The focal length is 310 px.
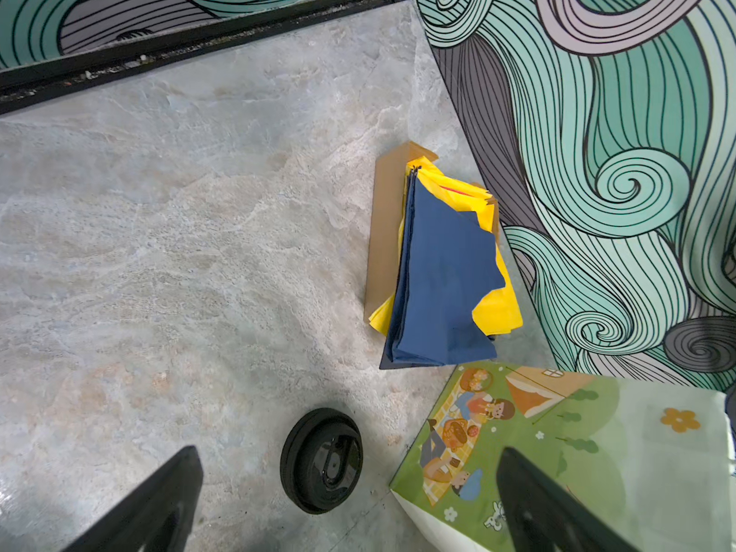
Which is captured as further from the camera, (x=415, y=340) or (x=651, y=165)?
(x=651, y=165)

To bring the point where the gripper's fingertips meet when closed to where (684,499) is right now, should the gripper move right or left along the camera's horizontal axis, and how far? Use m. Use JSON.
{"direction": "right", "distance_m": 0.250}

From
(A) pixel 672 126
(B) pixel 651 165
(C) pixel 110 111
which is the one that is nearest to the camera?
(C) pixel 110 111

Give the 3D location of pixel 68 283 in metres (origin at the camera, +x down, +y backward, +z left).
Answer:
(0.005, -0.207, 0.214)

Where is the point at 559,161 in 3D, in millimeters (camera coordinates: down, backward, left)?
(-181, -555, -323)

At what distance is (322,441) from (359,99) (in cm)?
38.3

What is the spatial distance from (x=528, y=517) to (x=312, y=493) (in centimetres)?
25.3

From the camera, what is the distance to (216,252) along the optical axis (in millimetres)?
275

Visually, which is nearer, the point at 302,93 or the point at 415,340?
the point at 415,340

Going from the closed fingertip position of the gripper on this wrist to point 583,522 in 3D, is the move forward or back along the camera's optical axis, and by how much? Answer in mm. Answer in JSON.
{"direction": "back", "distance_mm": 25}

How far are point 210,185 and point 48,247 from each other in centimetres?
12.3

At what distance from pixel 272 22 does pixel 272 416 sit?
418mm

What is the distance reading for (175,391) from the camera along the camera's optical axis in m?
0.243

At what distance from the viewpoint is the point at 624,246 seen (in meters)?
0.572

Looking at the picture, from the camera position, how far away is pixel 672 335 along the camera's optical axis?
24.02 inches

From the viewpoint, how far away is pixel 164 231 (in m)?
0.250

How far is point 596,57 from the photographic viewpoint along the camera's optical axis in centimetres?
46.1

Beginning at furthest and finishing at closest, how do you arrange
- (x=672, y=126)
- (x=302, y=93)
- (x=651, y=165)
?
1. (x=651, y=165)
2. (x=672, y=126)
3. (x=302, y=93)

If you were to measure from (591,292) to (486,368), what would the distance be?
1.146 ft

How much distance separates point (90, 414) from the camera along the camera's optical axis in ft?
0.679

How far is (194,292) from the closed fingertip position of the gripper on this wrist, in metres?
0.225

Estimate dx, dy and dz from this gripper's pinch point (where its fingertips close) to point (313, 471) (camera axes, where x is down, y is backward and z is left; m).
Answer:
(0.117, -0.189, 0.045)

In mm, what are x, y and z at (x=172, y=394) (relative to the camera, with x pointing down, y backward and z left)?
(91, -241, 160)

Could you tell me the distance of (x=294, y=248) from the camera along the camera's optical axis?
32.7 centimetres

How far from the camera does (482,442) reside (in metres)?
0.370

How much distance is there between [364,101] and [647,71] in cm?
37.9
